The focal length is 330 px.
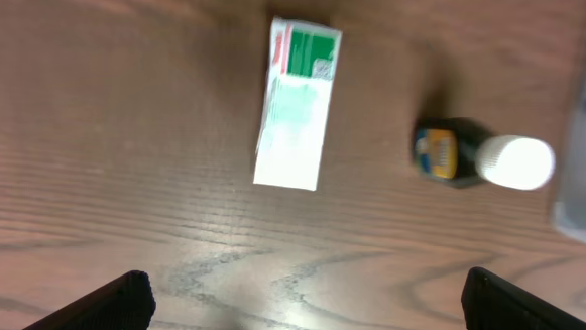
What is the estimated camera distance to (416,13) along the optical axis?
27.9 centimetres

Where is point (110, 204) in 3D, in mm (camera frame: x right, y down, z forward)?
(-149, 32, 269)

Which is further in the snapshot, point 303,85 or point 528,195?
point 528,195

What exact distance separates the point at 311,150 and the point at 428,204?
13.0 centimetres

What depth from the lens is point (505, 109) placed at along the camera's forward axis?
0.978ft

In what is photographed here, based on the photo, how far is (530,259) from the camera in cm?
32.0

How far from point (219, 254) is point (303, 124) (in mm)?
134

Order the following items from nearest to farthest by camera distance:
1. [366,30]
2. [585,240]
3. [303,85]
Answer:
[303,85], [366,30], [585,240]

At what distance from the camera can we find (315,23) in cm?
27.0

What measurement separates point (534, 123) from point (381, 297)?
21.9 centimetres

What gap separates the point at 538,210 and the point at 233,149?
11.82 inches

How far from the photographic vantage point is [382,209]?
29.6 cm

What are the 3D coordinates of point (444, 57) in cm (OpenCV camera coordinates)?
(13.4, -9.5, 28.6)

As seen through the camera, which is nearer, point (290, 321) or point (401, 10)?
point (401, 10)

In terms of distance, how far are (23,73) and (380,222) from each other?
1.023 feet

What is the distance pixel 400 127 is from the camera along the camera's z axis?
289 millimetres

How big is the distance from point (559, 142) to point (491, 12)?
0.465ft

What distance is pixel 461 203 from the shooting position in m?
0.304

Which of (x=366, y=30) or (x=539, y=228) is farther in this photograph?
(x=539, y=228)

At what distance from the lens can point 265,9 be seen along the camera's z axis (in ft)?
0.869

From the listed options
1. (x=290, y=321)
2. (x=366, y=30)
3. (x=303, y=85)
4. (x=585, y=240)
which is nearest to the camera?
(x=303, y=85)

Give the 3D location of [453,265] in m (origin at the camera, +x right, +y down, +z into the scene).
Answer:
(0.156, 0.098, 0.311)

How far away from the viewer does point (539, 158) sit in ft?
0.614
